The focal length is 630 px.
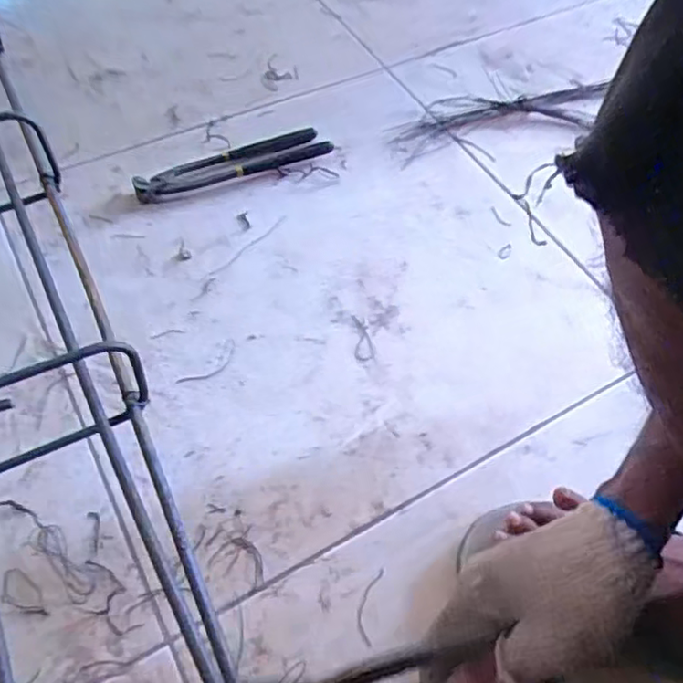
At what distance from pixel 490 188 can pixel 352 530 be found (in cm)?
42.0

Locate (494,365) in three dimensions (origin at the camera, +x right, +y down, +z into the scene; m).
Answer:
(0.145, 0.023, 0.598)

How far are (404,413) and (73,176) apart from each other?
1.346ft

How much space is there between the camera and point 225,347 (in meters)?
0.573

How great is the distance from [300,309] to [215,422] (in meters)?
0.138

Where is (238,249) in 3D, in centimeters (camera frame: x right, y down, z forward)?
(-10.2, -9.1, 62.6)

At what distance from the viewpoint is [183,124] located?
688mm

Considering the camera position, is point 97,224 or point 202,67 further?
point 202,67

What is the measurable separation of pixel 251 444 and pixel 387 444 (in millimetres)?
116

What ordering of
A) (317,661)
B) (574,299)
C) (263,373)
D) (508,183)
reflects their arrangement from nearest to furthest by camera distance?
(317,661)
(263,373)
(574,299)
(508,183)

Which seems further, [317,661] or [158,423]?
[158,423]

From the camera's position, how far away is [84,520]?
48.4 cm

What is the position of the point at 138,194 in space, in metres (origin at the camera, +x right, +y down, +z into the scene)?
(-0.203, -0.147, 0.629)

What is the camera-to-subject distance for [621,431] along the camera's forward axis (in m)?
0.550

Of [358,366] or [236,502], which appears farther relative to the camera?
[358,366]

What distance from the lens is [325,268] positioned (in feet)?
2.071

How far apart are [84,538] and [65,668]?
0.088 metres

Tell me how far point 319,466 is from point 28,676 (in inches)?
9.79

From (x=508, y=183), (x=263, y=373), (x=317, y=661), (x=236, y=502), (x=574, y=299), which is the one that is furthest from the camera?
(x=508, y=183)

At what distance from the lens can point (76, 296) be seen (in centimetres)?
57.3

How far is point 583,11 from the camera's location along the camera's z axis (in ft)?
3.047

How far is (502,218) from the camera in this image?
0.695 metres

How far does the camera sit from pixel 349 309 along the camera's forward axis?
2.007 ft
